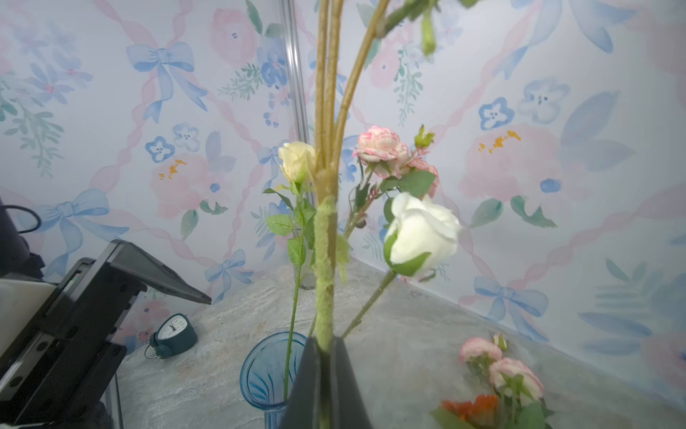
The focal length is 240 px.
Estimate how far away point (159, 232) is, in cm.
66.3
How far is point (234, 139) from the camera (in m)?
0.755
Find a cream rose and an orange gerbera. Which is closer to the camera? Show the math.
Cream rose: at (425, 227), depth ≈ 16.7 cm
Orange gerbera: at (477, 413), depth ≈ 38.0 cm
Comparison: 16.7 < 38.0
Answer: cream rose
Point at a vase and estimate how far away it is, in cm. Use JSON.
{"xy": [263, 370], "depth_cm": 33.1}
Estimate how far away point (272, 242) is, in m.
0.942
